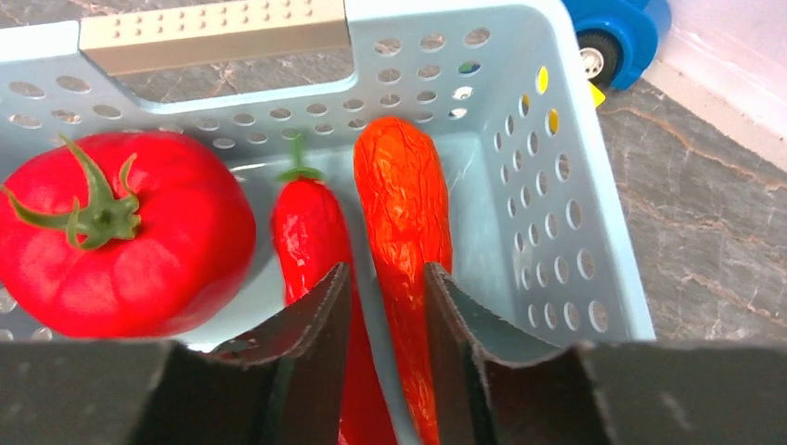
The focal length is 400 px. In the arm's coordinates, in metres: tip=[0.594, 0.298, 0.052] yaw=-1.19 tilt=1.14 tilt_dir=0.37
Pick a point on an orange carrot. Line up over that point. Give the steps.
Orange carrot: at (404, 204)
Going straight down, the gripper lands at: (387, 269)
Offset right in the picture ≈ 0.006 m
Offset up in the picture ≈ 0.023 m
Picture right, in the arm's axes = (cos(yaw), sin(yaw)) = (cos(-1.19), sin(-1.19)) = (0.372, -0.928)
Picture up, in the arm's axes = (-sin(yaw), cos(yaw)) = (0.928, 0.372)
Move = offset right × picture right + offset up × picture up = 0.006 × (0.372, -0.928) + 0.023 × (0.928, 0.372) = (0.024, 0.003) m
New position = tip + move = (0.594, 0.298) + (0.024, 0.003) = (0.618, 0.301) m
Distance to move = √(0.024² + 0.003²) = 0.024 m
Lined up before moving (within 0.02 m)? 0.024 ≥ 0.02, so no
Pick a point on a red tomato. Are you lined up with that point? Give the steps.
Red tomato: at (121, 232)
Going straight down, the gripper lands at: (387, 269)
Offset right in the picture ≈ -0.083 m
Offset up in the picture ≈ 0.006 m
Picture right, in the arm's axes = (cos(yaw), sin(yaw)) = (cos(-1.19), sin(-1.19)) = (0.372, -0.928)
Picture up, in the arm's axes = (-sin(yaw), cos(yaw)) = (0.928, 0.372)
Move = offset right × picture right + offset up × picture up = -0.083 × (0.372, -0.928) + 0.006 × (0.928, 0.372) = (-0.025, 0.079) m
New position = tip + move = (0.594, 0.298) + (-0.025, 0.079) = (0.569, 0.377) m
Distance to move = √((-0.025)² + 0.079²) = 0.083 m
Lined up (within 0.02 m)? 0.083 ≥ 0.02, so no
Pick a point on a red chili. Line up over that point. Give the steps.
Red chili: at (311, 232)
Going straight down, the gripper lands at: (387, 269)
Offset right in the picture ≈ -0.029 m
Offset up in the picture ≈ 0.014 m
Picture right, in the arm's axes = (cos(yaw), sin(yaw)) = (cos(-1.19), sin(-1.19)) = (0.372, -0.928)
Picture up, in the arm's axes = (-sin(yaw), cos(yaw)) = (0.928, 0.372)
Move = offset right × picture right + offset up × picture up = -0.029 × (0.372, -0.928) + 0.014 × (0.928, 0.372) = (0.002, 0.032) m
New position = tip + move = (0.594, 0.298) + (0.002, 0.032) = (0.596, 0.330) m
Distance to move = √(0.002² + 0.032²) = 0.032 m
Lined up before moving (within 0.02 m)? 0.032 ≥ 0.02, so no
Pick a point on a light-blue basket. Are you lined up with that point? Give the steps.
Light-blue basket: at (557, 184)
Going straight down, the gripper lands at: (387, 269)
Offset right in the picture ≈ 0.055 m
Offset up in the picture ≈ 0.024 m
Picture right, in the arm's axes = (cos(yaw), sin(yaw)) = (cos(-1.19), sin(-1.19)) = (0.372, -0.928)
Picture up, in the arm's axes = (-sin(yaw), cos(yaw)) = (0.928, 0.372)
Move = offset right × picture right + offset up × picture up = 0.055 × (0.372, -0.928) + 0.024 × (0.928, 0.372) = (0.043, -0.042) m
New position = tip + move = (0.594, 0.298) + (0.043, -0.042) = (0.637, 0.256) m
Distance to move = √(0.043² + (-0.042)²) = 0.060 m
Lined up (within 0.02 m)? 0.060 ≥ 0.02, so no
